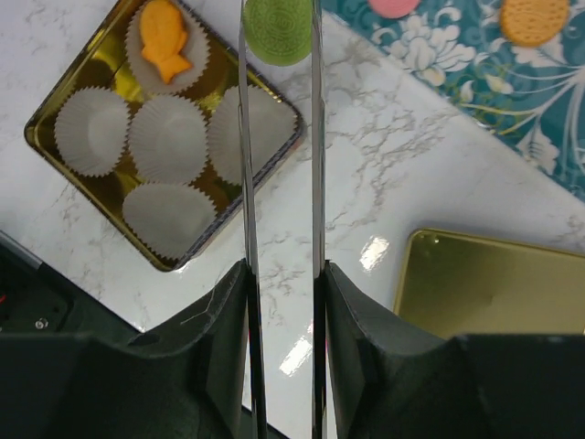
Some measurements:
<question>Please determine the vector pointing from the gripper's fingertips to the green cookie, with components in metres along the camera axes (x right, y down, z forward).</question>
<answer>(-0.004, -0.126, 0.046)</answer>
